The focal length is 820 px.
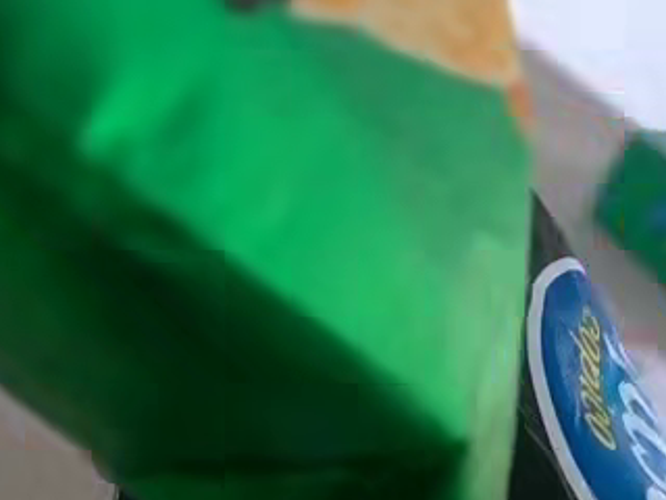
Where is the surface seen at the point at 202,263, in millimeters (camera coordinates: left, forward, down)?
(8, 50, 1)

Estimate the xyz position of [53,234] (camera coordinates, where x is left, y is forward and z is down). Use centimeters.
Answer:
(1.7, 4.8, -0.1)

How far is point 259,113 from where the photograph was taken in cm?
5.3

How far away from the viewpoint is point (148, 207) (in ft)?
0.158

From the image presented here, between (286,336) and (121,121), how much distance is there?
17 mm

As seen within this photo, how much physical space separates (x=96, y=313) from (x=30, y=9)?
1.9 centimetres

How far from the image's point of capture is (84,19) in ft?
0.150

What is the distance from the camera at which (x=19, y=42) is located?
0.143ft

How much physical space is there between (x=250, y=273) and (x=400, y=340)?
12 millimetres

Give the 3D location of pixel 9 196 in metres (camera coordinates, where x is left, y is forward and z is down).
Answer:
(0.019, 0.046, -0.003)

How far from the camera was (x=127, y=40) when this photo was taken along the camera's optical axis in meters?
0.047

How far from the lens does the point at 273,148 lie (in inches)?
2.11

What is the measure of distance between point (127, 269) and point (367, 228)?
1.7 cm

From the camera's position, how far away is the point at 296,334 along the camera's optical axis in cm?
5.3

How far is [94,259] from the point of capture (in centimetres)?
4.9

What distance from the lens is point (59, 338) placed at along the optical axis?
53 millimetres
